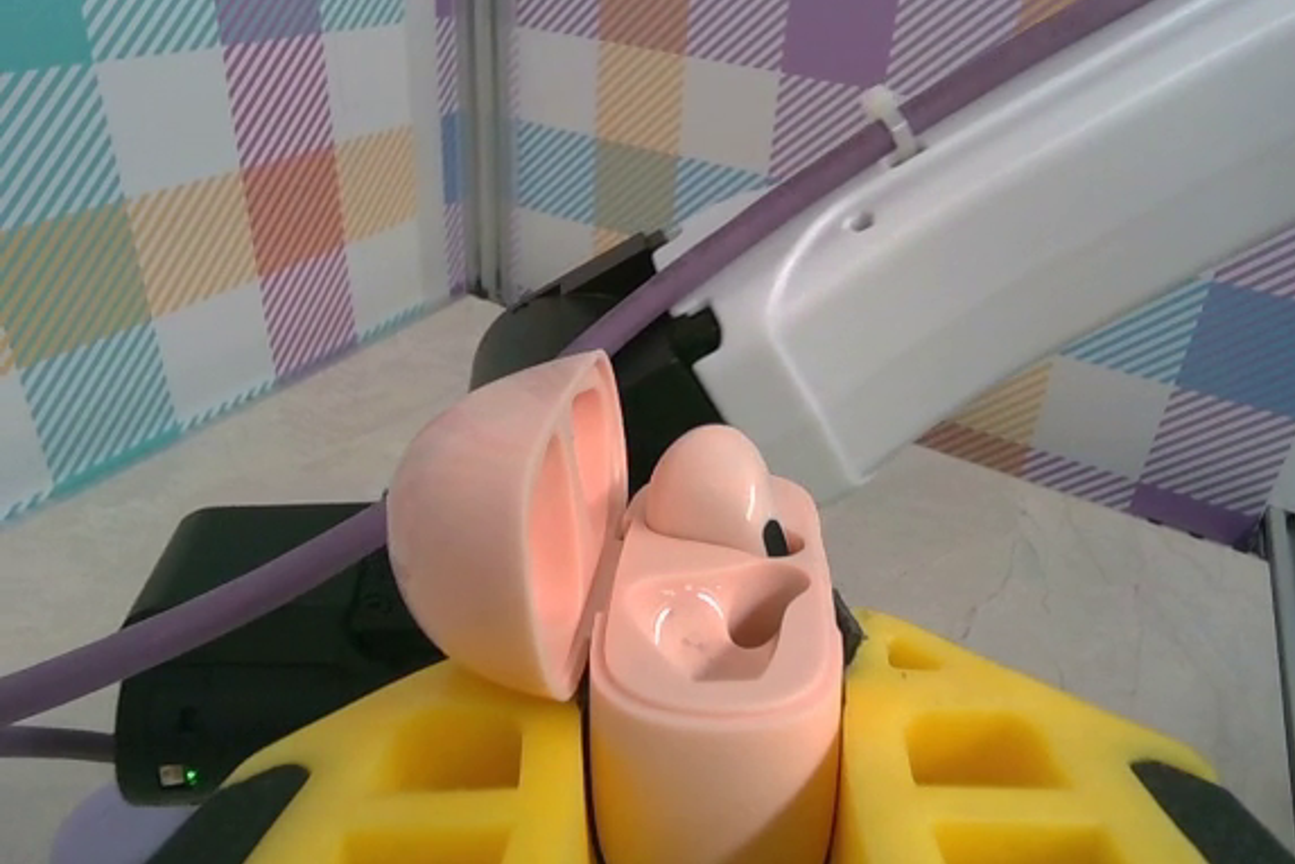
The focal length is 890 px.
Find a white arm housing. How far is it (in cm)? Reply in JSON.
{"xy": [1278, 87], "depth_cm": 16.7}
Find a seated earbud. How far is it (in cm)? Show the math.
Location: (710, 489)
Edge pixels: (655, 473), (774, 497)
Size in the image = sqrt((774 - 655)^2 + (497 - 473)^2) = 121 px
True size: about 1.2 cm
Distance = focal length * true size / size in the image = 890 * 1.2 / 121 = 8.8 cm
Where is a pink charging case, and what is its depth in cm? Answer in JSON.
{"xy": [685, 783], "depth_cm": 6.2}
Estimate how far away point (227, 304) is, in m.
0.670
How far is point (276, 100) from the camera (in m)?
0.666
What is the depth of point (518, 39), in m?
0.830
